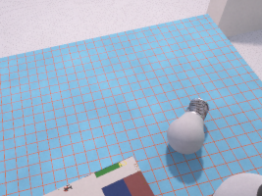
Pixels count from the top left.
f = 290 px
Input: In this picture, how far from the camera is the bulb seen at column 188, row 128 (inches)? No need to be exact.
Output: About 15 inches.
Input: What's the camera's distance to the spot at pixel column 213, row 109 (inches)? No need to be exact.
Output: About 17 inches.
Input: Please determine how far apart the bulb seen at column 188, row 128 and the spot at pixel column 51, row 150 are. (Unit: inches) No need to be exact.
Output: About 7 inches.
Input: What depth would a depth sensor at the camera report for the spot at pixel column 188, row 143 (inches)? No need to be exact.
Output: About 14 inches.
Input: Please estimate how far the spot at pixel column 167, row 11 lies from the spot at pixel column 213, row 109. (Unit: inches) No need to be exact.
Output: About 61 inches.
